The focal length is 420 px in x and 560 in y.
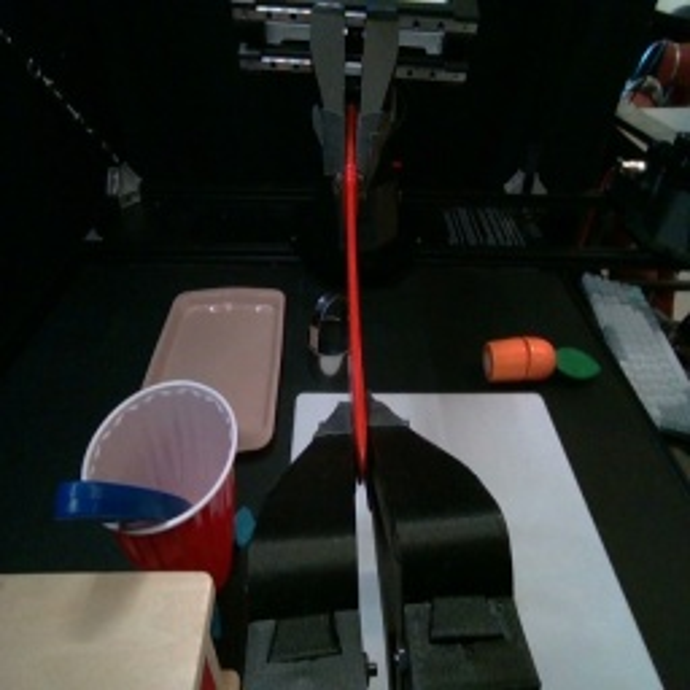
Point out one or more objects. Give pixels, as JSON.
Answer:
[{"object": "pink tray", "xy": [216, 351]}, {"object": "orange toy", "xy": [526, 357]}]

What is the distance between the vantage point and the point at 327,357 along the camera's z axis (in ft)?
1.577

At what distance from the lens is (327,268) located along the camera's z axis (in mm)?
619

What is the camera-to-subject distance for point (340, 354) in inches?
18.96

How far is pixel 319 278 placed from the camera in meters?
0.628
